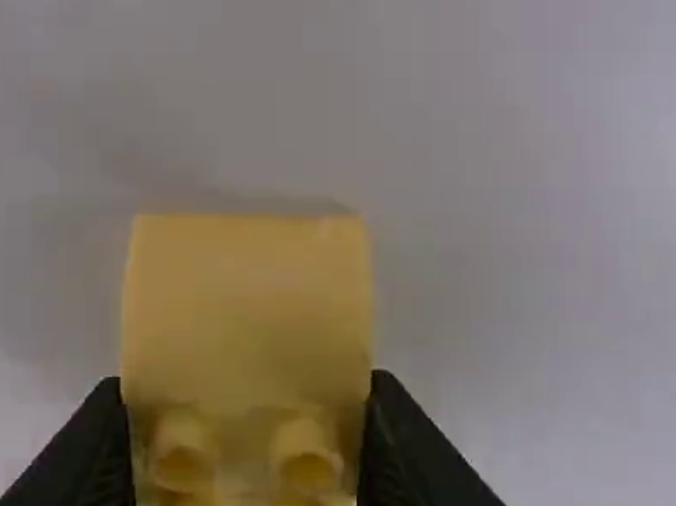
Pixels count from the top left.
The horizontal and vertical correction to target the yellow block at [248, 303] is 1 mm to the left and 22 mm up.
